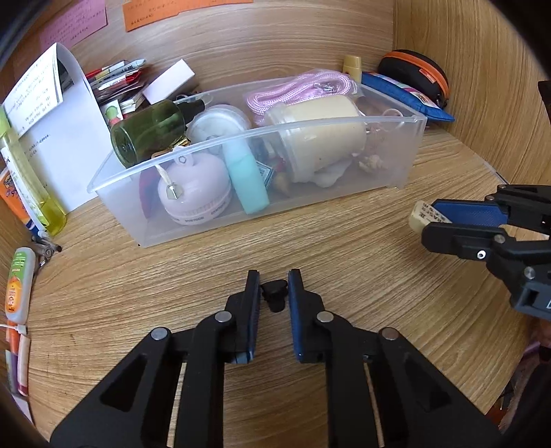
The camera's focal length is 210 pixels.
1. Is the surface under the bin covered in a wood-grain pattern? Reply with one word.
Yes
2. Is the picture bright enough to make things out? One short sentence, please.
Yes, the scene is evenly lit and most things are easy to make out.
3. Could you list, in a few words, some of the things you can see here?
Clear plastic bin, bottles, pink cord, papers, black gripper parts
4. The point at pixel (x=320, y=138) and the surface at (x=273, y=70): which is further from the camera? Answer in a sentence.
My answer is the surface at (x=273, y=70).
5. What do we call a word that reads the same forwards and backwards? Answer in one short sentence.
A word that reads the same in both directions is called a palindrome.
